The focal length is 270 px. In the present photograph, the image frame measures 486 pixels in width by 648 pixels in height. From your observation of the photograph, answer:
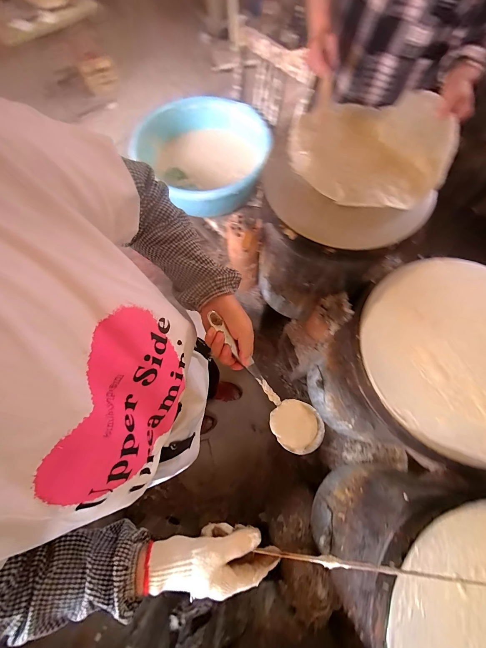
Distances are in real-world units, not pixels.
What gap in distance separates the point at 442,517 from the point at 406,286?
1.305 ft

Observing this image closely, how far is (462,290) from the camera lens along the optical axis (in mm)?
531

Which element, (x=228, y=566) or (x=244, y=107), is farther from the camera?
(x=244, y=107)

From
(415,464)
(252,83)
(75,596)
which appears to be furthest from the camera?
(252,83)

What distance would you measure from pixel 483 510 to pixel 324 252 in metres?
0.525

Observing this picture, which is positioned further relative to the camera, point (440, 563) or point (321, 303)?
point (321, 303)

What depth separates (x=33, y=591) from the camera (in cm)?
29.2

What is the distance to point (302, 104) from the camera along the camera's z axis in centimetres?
95.1

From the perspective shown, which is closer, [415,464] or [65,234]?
[65,234]

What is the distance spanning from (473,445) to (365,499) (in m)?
0.301

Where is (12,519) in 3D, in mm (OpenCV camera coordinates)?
(-182, 155, 213)

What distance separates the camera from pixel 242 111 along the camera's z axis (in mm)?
1121

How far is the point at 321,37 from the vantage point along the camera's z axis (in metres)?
0.692

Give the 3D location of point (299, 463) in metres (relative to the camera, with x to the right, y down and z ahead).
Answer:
(0.257, 0.633, 1.225)

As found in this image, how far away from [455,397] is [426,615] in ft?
1.051

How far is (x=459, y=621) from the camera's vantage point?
1.242 feet

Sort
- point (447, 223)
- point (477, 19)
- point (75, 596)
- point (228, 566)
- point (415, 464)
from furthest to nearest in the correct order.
point (447, 223)
point (415, 464)
point (477, 19)
point (228, 566)
point (75, 596)

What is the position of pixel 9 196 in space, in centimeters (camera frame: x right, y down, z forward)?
(-17.1, -9.4, 19.7)

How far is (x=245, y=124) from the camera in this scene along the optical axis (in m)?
1.130

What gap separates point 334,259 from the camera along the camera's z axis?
620mm

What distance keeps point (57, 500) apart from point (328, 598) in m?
0.764

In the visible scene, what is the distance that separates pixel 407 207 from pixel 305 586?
93.4 cm

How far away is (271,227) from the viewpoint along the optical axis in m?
0.684
